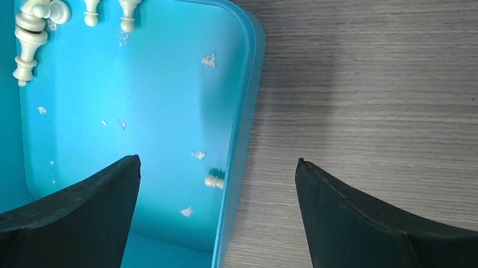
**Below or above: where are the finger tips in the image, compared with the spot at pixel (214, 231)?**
Above.

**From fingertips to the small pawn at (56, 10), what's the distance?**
6.3 inches.

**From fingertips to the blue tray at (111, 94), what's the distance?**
4.7 inches.

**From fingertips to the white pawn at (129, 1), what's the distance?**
4.7 inches.

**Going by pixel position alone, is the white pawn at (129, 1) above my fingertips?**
Yes.

